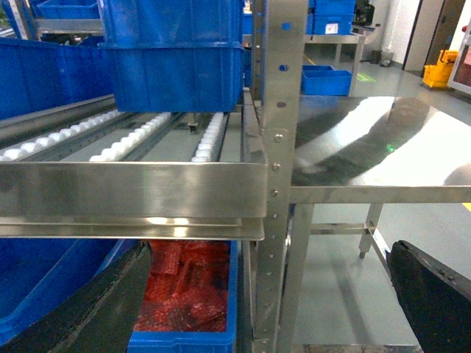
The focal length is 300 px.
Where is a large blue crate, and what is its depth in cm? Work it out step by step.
Pixel: (154, 79)
Edge pixels: (113, 77), (241, 80)
Span in pixels = √((241 − 113)² + (80 − 77)²) = 128 px
True span ≈ 32.8 cm
Depth = focal length × true span ÷ span in pixels = 300 × 32.8 ÷ 128 = 76.9 cm
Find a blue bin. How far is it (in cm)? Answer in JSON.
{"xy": [68, 260], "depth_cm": 81.2}
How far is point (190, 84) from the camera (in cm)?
75.2
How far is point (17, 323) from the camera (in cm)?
61.2
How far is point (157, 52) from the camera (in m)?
0.721
